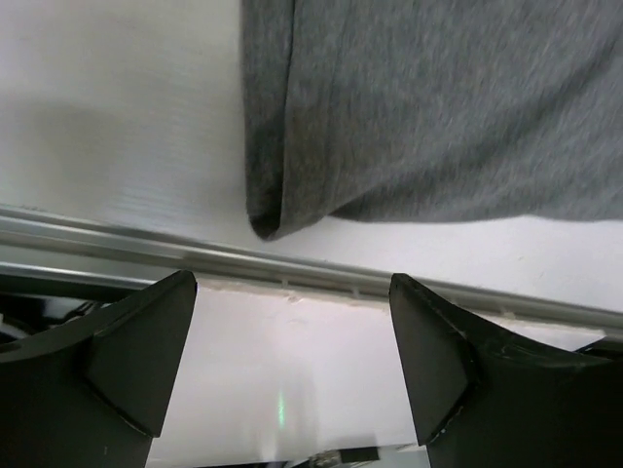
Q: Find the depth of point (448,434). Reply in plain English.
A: Approximately 0.088 metres.
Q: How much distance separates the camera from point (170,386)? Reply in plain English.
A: The depth is 0.127 metres.
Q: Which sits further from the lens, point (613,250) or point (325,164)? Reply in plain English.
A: Point (613,250).
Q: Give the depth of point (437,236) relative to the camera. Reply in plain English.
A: The depth is 0.207 metres.
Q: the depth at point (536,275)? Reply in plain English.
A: It's roughly 0.260 metres from the lens.
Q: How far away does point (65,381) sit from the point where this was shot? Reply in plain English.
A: Around 0.072 metres.
